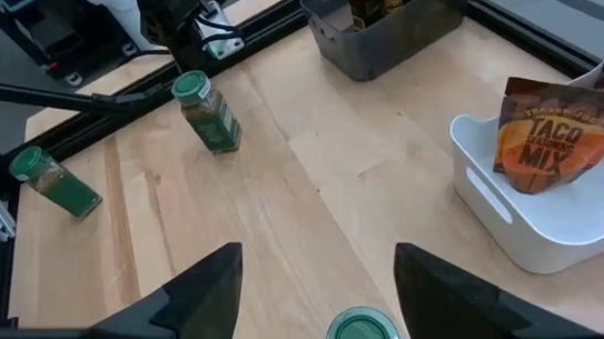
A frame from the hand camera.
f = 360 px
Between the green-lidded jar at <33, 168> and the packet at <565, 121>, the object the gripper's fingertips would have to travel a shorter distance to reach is the packet.
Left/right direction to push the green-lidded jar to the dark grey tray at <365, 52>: right.
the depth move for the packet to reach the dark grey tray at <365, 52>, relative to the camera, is farther
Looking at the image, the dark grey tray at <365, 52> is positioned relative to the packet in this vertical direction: up.
